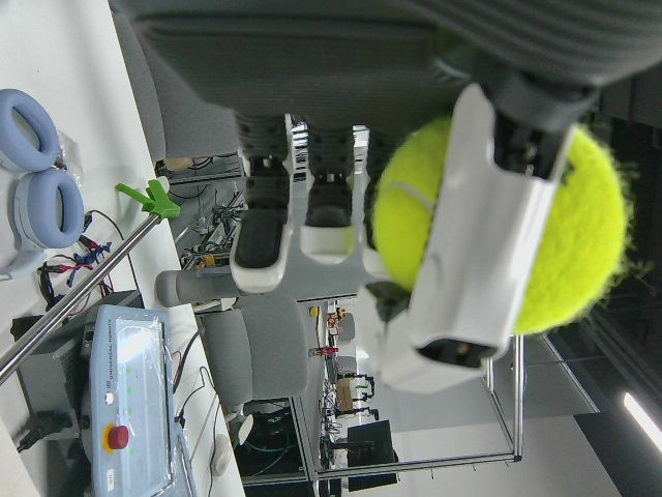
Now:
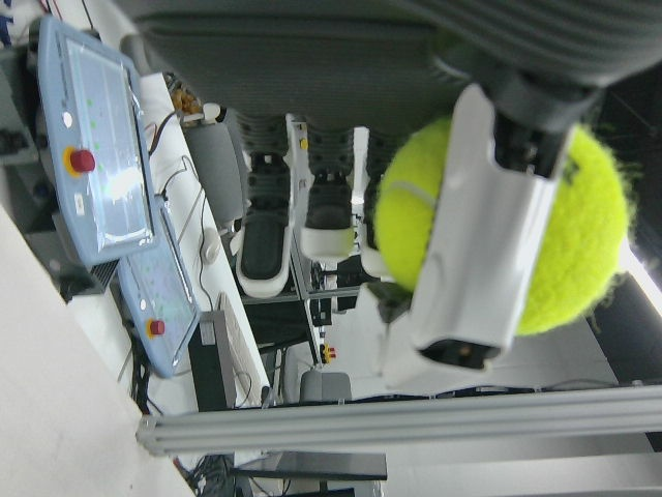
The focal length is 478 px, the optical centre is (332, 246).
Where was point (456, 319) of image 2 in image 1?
moved
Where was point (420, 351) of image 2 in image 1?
on the gripper
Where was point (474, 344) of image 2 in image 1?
on the gripper
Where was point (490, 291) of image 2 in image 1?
moved
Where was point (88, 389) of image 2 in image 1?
out of view
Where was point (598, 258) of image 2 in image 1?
moved
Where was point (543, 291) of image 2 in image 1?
moved
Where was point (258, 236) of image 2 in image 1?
moved
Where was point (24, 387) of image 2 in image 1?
out of view
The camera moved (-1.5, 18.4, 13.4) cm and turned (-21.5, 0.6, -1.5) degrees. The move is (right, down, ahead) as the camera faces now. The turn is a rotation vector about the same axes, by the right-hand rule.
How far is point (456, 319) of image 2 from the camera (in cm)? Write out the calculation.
Match in image 1: it moved, so can't triangulate
Depth by eye ~ 8.4 cm
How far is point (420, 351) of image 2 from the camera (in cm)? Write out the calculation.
Match in image 1: it moves with the camera, so can't triangulate
Depth by eye ~ 9.3 cm
